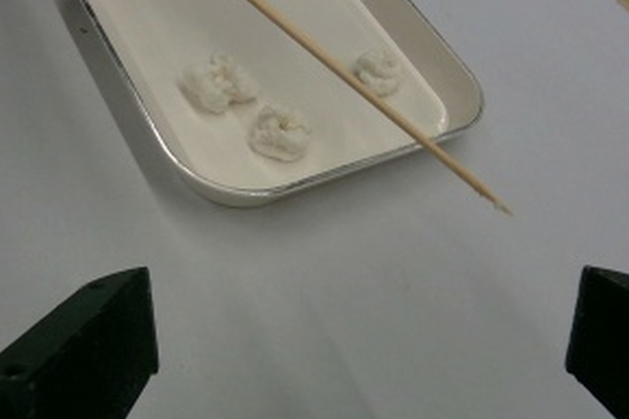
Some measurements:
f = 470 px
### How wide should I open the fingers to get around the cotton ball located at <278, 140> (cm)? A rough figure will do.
2cm

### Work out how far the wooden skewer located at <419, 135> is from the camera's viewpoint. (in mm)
189mm

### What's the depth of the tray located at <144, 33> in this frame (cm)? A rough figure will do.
19cm

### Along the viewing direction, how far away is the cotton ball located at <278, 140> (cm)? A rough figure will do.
17cm

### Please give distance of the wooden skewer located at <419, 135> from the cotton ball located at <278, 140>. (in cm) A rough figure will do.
6cm

